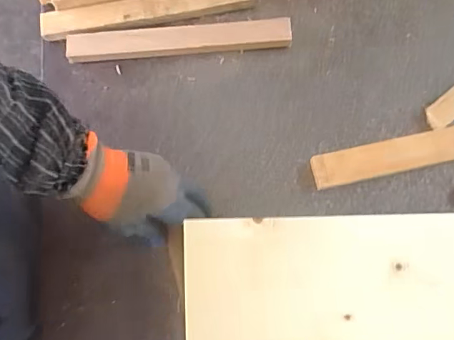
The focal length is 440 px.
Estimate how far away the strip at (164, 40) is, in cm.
57.0
